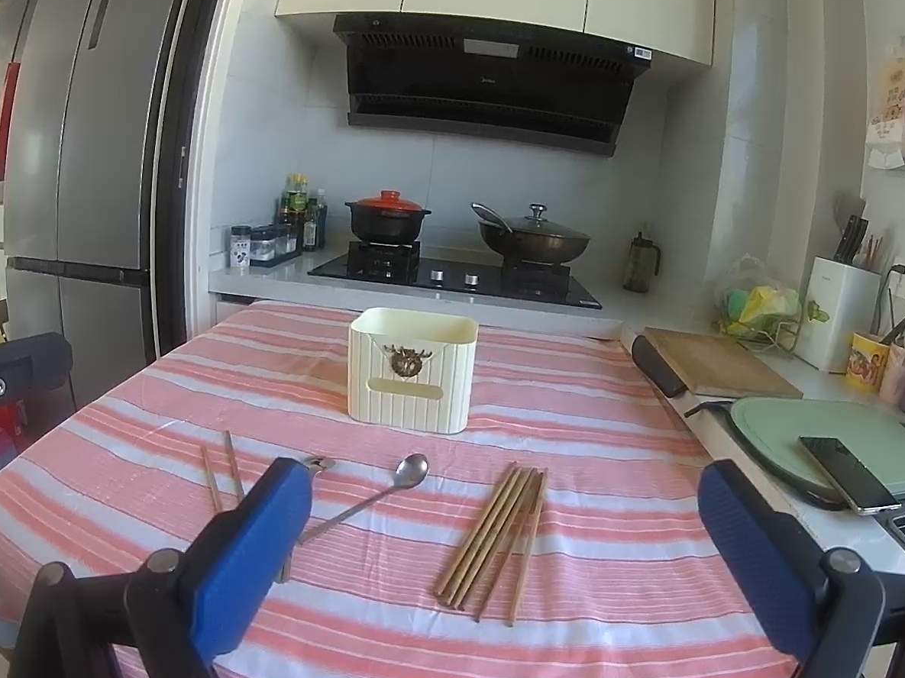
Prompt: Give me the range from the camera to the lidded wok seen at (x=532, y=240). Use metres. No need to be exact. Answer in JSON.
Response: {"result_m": 1.20}

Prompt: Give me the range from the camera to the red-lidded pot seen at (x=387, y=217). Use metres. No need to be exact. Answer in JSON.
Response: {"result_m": 1.23}

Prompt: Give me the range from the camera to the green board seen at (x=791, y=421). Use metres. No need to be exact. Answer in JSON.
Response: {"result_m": 0.57}

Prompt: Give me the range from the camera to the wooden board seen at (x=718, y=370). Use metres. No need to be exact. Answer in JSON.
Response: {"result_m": 0.74}

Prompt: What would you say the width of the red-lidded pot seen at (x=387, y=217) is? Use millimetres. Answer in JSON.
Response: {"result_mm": 204}

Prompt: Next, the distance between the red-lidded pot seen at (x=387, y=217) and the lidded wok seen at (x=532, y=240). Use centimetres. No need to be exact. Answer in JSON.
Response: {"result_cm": 40}

